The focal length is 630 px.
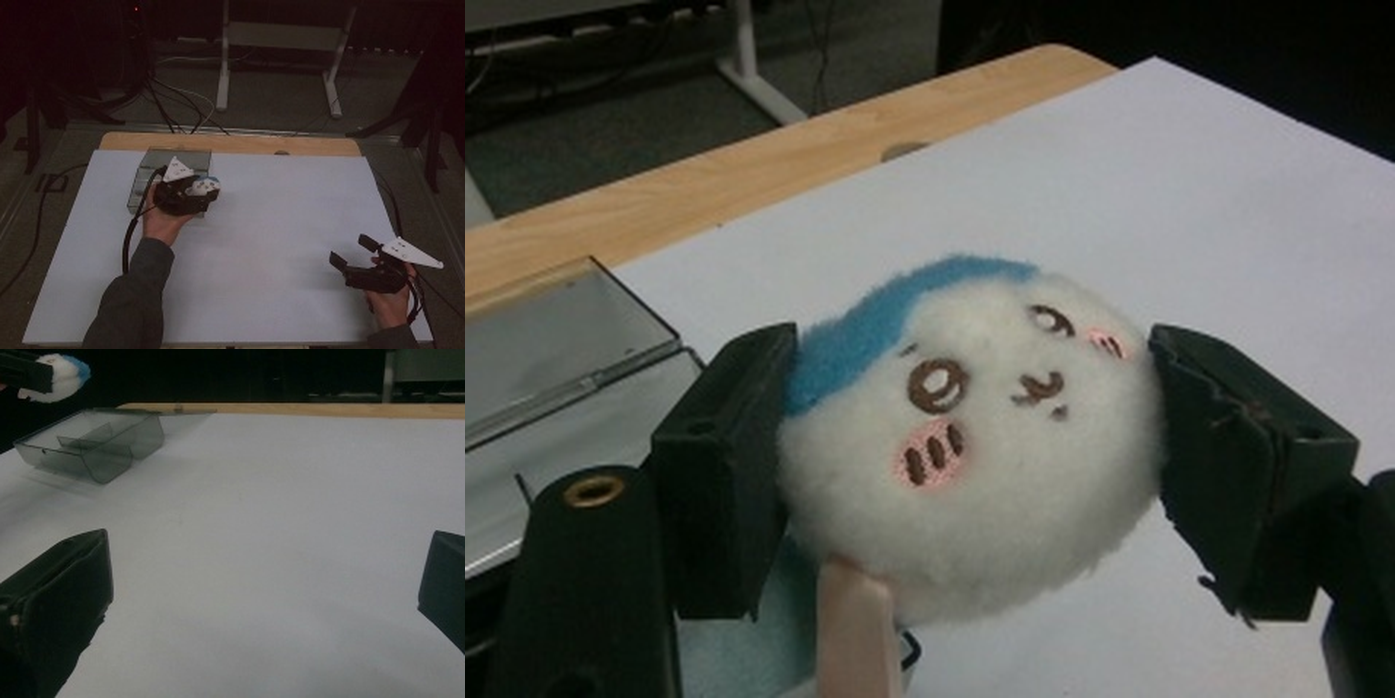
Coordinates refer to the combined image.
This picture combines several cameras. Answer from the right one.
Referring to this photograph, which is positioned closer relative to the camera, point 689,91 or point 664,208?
point 664,208

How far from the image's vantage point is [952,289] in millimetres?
84

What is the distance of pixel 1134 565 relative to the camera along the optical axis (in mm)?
220

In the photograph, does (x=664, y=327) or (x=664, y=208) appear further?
(x=664, y=208)

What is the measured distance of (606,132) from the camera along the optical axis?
153.2cm

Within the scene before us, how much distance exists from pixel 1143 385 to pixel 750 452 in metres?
0.05

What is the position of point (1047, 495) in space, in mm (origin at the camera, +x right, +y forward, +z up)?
(13, 72, -17)

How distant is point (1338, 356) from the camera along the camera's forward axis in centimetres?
30.4

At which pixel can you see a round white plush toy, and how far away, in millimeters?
(972,437), 71 millimeters

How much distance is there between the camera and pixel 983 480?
0.07 metres

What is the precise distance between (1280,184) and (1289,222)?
4.5 centimetres

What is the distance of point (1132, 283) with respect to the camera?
12.75 inches

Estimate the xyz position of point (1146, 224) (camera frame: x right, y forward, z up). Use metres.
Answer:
(0.123, 0.361, 0.070)

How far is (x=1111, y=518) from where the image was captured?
7.8 cm

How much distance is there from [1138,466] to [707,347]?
221mm

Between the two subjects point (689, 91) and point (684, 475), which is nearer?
point (684, 475)

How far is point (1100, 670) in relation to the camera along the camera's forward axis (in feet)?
0.64

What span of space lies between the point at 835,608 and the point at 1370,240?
41.6cm
